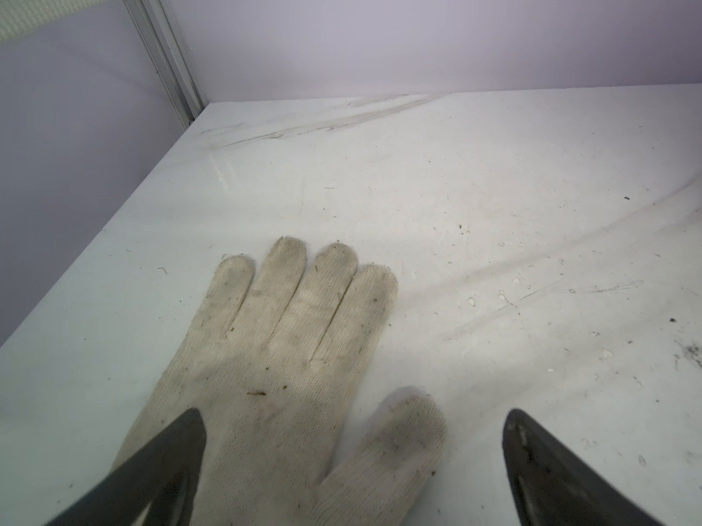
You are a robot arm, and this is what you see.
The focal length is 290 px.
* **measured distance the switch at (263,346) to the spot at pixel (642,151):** No switch in view
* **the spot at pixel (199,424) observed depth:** 0.094 m
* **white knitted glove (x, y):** (290,355)
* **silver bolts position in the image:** Can't see any silver bolts
